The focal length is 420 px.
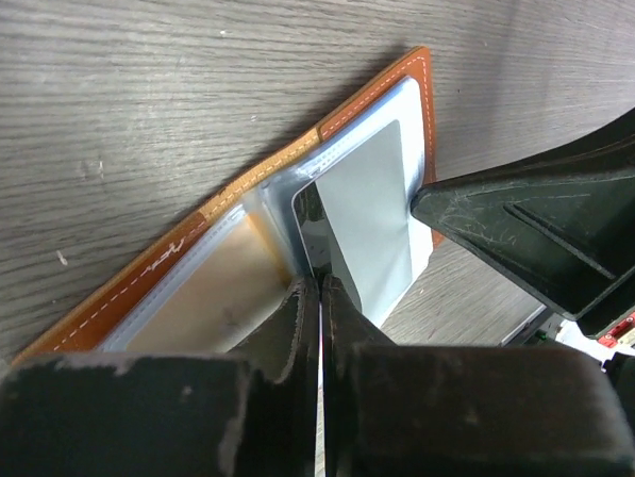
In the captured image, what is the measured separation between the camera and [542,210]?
15.9 cm

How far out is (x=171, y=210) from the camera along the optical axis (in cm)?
11.2

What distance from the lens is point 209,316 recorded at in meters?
0.127

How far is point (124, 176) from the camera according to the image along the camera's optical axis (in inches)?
3.96

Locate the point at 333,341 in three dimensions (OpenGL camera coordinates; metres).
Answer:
(0.003, -0.021, -0.085)

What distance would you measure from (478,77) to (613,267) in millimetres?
103

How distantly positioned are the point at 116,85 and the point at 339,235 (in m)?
0.082

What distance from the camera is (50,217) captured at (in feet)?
0.303

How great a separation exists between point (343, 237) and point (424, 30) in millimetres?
87

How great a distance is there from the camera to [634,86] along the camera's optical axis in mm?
400

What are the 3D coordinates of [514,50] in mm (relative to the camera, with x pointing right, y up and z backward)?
(102, 97, -211)

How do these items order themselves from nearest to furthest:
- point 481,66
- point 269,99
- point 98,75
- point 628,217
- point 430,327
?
point 98,75
point 269,99
point 628,217
point 481,66
point 430,327

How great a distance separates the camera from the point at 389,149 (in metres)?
0.151

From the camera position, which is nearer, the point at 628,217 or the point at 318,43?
the point at 318,43

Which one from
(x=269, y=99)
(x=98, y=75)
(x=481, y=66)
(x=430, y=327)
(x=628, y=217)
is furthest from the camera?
(x=430, y=327)

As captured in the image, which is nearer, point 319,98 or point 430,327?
point 319,98

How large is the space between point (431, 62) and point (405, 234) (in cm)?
7.1

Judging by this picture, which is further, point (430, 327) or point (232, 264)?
point (430, 327)

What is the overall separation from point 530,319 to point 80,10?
0.440m

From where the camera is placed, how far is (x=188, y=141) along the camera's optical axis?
109 mm

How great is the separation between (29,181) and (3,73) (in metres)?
0.021

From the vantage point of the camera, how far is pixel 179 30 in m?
0.098

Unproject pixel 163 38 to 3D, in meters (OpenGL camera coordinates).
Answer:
(-0.036, 0.046, -0.096)
